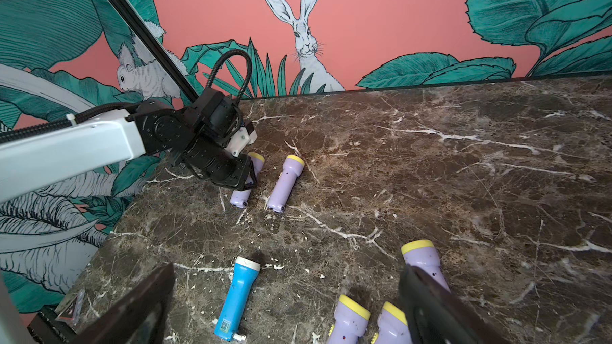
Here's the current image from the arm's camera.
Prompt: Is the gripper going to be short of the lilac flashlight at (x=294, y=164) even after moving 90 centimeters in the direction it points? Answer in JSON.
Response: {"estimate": false}

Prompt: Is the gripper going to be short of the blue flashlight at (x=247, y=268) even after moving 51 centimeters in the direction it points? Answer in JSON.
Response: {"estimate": false}

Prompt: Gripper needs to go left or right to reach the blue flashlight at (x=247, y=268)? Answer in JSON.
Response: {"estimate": "left"}

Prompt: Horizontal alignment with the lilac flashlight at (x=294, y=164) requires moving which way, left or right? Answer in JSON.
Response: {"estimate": "right"}

